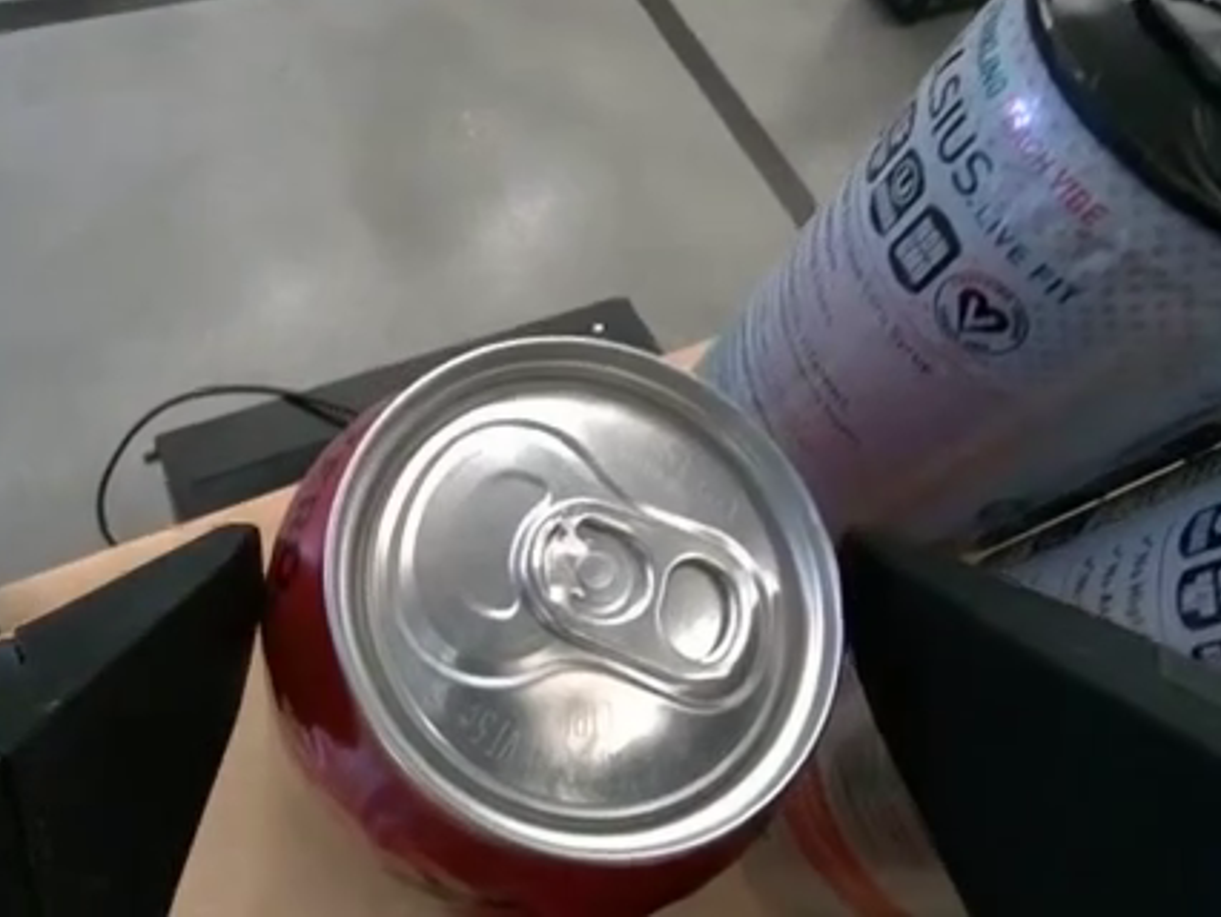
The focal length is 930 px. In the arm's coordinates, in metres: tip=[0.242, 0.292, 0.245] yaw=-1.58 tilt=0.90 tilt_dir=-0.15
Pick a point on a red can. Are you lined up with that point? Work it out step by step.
Red can: pixel (548, 634)
Where the gripper would land, going straight down: (562, 571)
Error right in the picture ≈ -0.006 m
Error up in the picture ≈ -0.012 m
Picture right, in the arm's axes = (cos(yaw), sin(yaw)) = (cos(-1.58), sin(-1.58)) = (-0.009, -1.000)
Picture up, in the arm's axes = (-sin(yaw), cos(yaw)) = (1.000, -0.009)
Move = error right × picture right + error up × picture up = -0.006 × (-0.009, -1.000) + (-0.012) × (1.000, -0.009) = (-0.012, 0.006) m
New position = tip + move = (0.242, 0.292) + (-0.012, 0.006) = (0.230, 0.298) m
Distance to move = √((-0.012)² + 0.006²) = 0.013 m
Lined up (within 0.02 m)? 0.013 < 0.02, so yes
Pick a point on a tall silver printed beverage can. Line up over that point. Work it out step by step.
Tall silver printed beverage can: pixel (1073, 287)
Where the gripper would land, going straight down: (562, 571)
Error right in the picture ≈ 0.049 m
Error up in the picture ≈ 0.023 m
Picture right, in the arm's axes = (cos(yaw), sin(yaw)) = (cos(-1.58), sin(-1.58)) = (-0.009, -1.000)
Picture up, in the arm's axes = (-sin(yaw), cos(yaw)) = (1.000, -0.009)
Move = error right × picture right + error up × picture up = 0.049 × (-0.009, -1.000) + 0.023 × (1.000, -0.009) = (0.023, -0.049) m
New position = tip + move = (0.242, 0.292) + (0.023, -0.049) = (0.265, 0.243) m
Distance to move = √(0.023² + (-0.049)²) = 0.054 m
Lined up before the move (within 0.02 m)? 0.054 ≥ 0.02, so no
